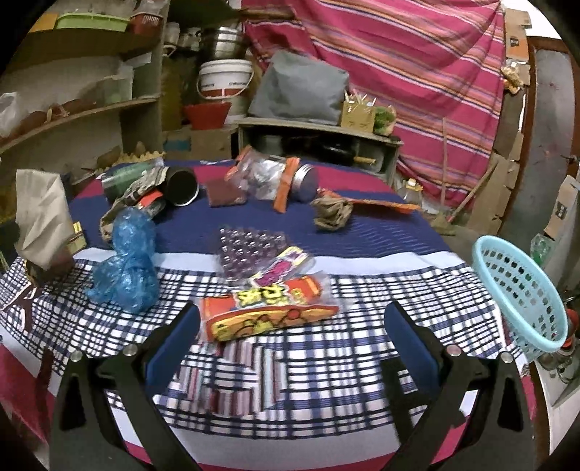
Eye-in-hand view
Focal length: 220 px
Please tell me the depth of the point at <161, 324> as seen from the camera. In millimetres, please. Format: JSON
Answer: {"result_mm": 149}
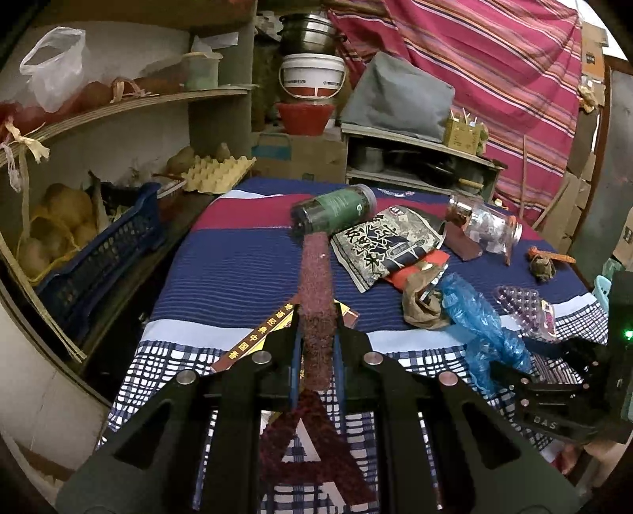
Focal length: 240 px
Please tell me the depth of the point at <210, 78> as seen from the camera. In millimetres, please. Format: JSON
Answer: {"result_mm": 527}
